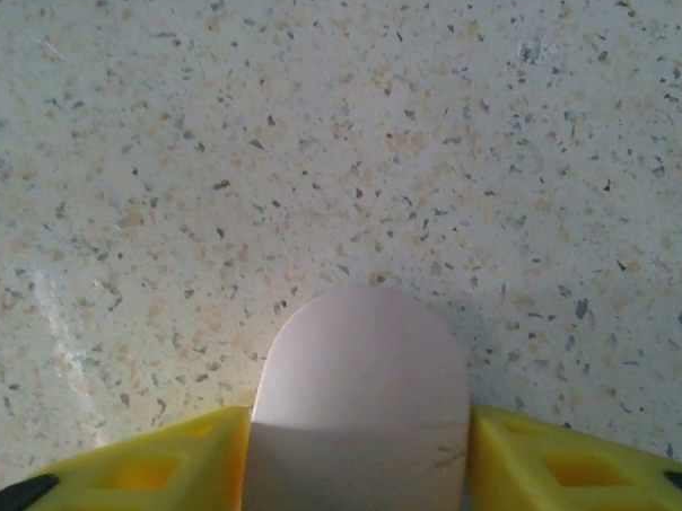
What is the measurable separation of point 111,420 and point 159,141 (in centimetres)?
7.1

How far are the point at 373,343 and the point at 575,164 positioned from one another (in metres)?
0.08

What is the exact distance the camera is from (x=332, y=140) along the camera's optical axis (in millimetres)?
119

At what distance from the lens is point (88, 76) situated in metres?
0.12

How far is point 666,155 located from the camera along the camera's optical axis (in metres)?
0.12

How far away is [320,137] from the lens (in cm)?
11.9

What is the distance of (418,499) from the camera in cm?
7.7

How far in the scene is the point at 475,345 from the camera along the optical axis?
10.7 centimetres

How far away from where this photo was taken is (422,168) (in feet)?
0.38

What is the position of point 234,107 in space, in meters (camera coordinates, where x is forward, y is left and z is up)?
(0.121, 0.029, 0.040)

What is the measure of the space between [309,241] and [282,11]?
6.8 cm

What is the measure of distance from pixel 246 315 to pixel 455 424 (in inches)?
2.17

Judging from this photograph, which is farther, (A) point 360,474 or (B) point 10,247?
(B) point 10,247

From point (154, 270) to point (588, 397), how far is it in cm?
11.2

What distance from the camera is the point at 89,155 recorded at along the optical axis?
4.63 inches

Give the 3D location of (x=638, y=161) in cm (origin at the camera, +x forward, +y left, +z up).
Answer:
(11.8, -8.1, 2.5)

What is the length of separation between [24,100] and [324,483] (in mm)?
125

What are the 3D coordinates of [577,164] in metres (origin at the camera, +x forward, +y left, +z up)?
(0.117, -0.064, 0.025)

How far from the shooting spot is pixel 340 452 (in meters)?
0.08

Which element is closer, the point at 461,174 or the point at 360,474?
the point at 360,474
